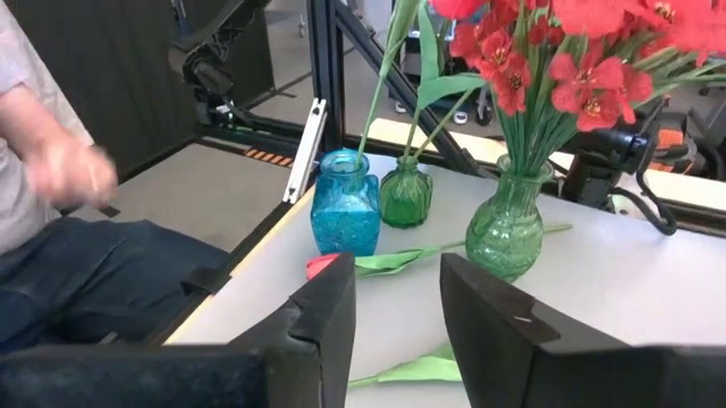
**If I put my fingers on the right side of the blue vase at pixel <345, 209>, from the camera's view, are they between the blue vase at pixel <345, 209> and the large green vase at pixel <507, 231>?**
Yes

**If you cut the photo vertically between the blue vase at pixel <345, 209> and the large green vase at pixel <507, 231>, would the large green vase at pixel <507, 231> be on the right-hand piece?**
Yes

